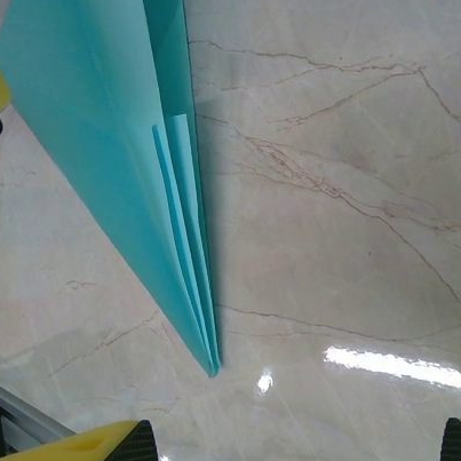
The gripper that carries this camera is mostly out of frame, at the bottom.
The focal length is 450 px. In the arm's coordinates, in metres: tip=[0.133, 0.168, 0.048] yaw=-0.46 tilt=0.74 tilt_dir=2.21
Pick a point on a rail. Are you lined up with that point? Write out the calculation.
Rail: at (37, 423)
Spot straight below the gripper: (392, 379)
Offset right in the picture ≈ -0.269 m
Offset up in the picture ≈ -0.100 m
Picture right, in the arm's axes = (cos(yaw), sin(yaw)) = (cos(-0.46), sin(-0.46)) = (0.896, -0.444)
Picture up, in the arm's axes = (-sin(yaw), cos(yaw)) = (0.444, 0.896)
Move = offset right × picture right + offset up × picture up = -0.269 × (0.896, -0.444) + (-0.100) × (0.444, 0.896) = (-0.285, 0.030) m
New position = tip + move = (0.133, 0.168) + (-0.285, 0.030) = (-0.152, 0.198) m
Distance to move = √((-0.285)² + 0.030²) = 0.287 m
Lined up (within 0.02 m)? 0.287 ≥ 0.02, so no
